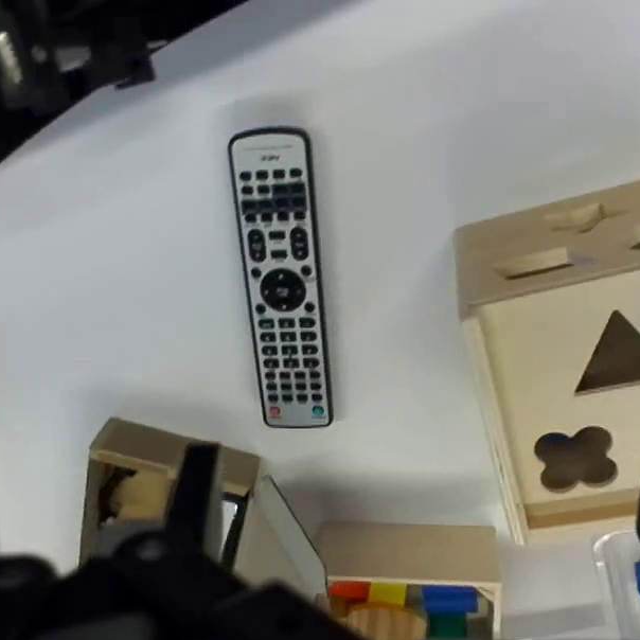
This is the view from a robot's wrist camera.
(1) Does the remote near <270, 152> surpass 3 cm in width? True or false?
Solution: true
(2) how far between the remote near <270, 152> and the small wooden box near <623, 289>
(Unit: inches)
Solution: About 8.7 in.
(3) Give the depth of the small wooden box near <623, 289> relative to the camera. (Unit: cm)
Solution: The camera is 35.7 cm from the small wooden box near <623, 289>.
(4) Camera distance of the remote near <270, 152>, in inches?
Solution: Looks like 18.4 in.
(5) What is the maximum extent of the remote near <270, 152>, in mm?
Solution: Around 204 mm, longest side.
